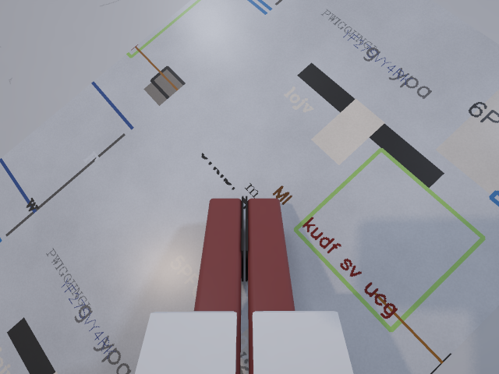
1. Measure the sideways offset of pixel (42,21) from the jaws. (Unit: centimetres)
For the fingers to line up with pixel (42,21), the hand should shift 12.3 cm to the left.
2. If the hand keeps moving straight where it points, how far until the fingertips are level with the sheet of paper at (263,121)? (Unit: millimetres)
The axial distance from the jaws to the sheet of paper at (263,121) is 40 mm.
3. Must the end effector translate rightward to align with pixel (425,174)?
Yes.
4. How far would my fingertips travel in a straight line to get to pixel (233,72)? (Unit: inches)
Right now, pixel (233,72) is 3.0 in from the gripper tips.
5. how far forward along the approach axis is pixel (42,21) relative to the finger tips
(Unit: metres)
The fingertips would come level with pixel (42,21) after a forward move of 0.111 m.
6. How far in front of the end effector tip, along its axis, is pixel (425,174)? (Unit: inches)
Pixel (425,174) lies ahead of the gripper tips, along the gripper axis, by 0.4 in.
